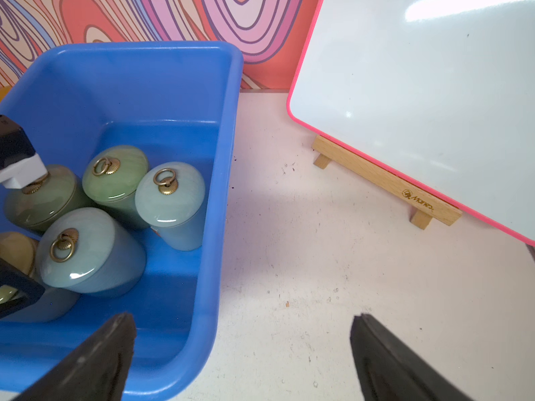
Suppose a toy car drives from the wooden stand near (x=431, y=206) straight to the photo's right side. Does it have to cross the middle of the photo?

no

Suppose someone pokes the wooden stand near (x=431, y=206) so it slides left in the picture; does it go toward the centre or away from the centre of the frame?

toward the centre

